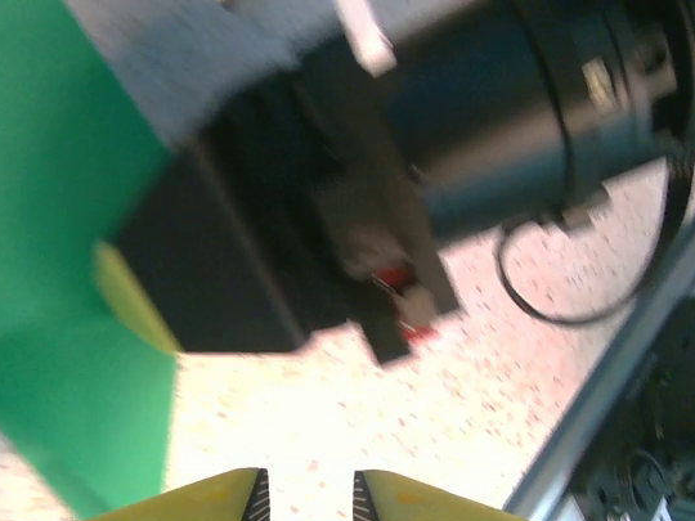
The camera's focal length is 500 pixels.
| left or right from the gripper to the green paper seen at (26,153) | Left. |
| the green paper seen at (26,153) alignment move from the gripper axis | Left by 4 in, up by 2 in. |
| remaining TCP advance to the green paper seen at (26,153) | 4 in. |
